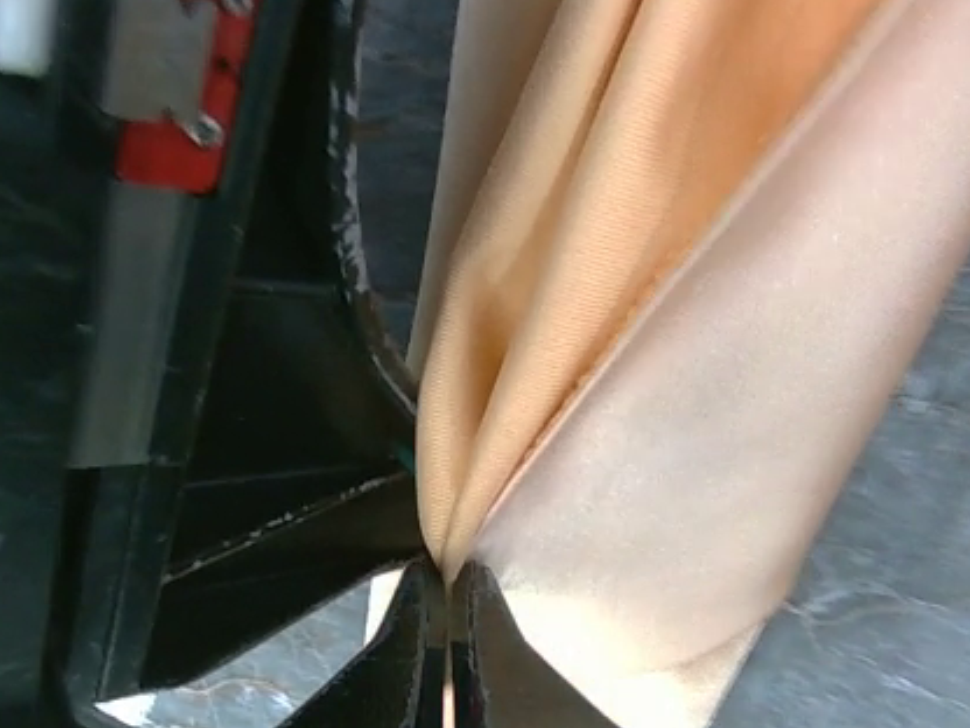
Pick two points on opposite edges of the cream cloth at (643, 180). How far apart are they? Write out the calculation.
Real size ≈ 8.9 cm
Endpoints: (452, 77), (924, 332)
Apparent size = √((924 - 452)² + (332 - 77)²) = 536 px
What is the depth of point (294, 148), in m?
0.089
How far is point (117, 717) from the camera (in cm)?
23.2
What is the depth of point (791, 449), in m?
0.153
